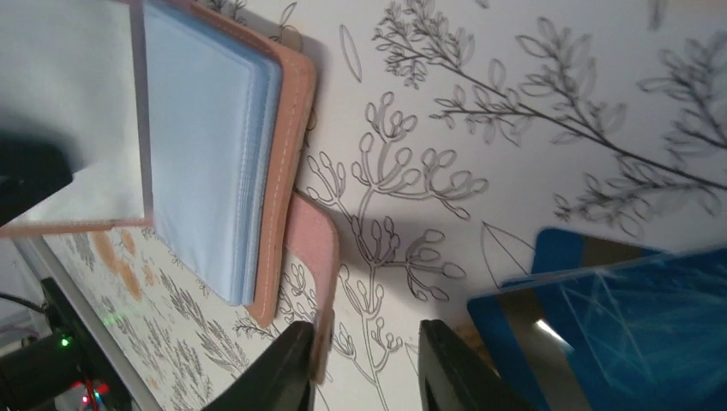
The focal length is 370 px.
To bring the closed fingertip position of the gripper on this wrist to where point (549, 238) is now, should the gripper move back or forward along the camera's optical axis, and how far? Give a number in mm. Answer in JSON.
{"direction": "back", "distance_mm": 22}

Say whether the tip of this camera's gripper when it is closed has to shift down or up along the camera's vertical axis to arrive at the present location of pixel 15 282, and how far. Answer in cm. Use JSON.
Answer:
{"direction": "down", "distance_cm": 9.0}

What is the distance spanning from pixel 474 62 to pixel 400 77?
0.017m

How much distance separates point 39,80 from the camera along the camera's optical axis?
121mm

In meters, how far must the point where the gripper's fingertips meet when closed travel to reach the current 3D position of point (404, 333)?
0.014

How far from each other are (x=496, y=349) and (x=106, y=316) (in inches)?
14.41

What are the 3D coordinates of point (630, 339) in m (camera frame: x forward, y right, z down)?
(0.068, 0.049, 0.024)

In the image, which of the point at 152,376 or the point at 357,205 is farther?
the point at 152,376

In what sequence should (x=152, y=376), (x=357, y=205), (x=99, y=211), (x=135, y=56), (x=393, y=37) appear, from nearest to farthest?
(x=393, y=37), (x=357, y=205), (x=135, y=56), (x=99, y=211), (x=152, y=376)

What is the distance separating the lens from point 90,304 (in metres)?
0.359

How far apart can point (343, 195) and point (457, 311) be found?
0.043 m

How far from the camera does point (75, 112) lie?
13.0 cm

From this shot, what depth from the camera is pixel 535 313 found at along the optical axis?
0.256 feet

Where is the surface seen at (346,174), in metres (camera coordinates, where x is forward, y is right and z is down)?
(0.102, -0.005, -0.009)

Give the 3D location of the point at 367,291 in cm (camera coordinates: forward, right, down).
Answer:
(11.0, 0.1, 2.5)

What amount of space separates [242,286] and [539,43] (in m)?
0.119

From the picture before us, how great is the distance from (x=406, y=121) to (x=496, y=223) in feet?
0.101

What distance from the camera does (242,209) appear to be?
11.6cm

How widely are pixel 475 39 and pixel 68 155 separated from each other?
14.9cm

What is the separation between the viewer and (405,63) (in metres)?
0.081

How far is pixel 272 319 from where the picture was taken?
5.72 inches

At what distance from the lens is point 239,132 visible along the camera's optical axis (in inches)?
4.07

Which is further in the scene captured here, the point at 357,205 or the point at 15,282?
the point at 15,282

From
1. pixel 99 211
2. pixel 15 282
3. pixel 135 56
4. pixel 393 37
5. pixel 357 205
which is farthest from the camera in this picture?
pixel 15 282

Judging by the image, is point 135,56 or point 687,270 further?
point 135,56

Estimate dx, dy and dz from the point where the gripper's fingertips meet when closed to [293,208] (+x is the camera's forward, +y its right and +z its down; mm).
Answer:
(22, -25, -34)

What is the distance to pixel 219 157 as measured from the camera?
0.373 ft
